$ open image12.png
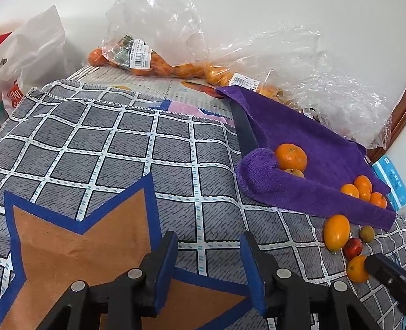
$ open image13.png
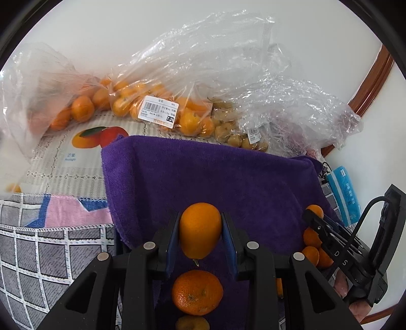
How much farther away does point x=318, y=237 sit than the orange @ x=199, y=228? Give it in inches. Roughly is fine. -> Point x=318, y=237 is farther by 3 inches.
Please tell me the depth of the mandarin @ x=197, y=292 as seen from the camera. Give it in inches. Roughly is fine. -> Roughly 4 inches.
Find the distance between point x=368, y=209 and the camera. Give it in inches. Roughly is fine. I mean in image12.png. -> Depth: 8 inches.
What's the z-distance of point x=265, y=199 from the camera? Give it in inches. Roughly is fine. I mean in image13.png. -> Looks like 8 inches.
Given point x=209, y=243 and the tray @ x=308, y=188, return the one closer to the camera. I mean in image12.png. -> The closer one is point x=209, y=243.
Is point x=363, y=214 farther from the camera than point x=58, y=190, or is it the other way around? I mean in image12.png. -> Probably point x=363, y=214.
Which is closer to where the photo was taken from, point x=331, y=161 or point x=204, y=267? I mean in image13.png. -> Should be point x=204, y=267.
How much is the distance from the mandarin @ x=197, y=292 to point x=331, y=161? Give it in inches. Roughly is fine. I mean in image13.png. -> 27 inches
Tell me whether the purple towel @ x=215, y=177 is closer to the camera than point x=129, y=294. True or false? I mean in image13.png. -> false
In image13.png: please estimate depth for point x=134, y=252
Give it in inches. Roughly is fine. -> 3 inches, roughly.
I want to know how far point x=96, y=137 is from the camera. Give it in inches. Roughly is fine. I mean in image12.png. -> Approximately 7 inches.
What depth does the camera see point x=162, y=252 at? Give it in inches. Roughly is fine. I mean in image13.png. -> That's 3 inches.
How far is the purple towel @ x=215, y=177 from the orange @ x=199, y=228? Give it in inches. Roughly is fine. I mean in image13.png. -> It comes to 4 inches.
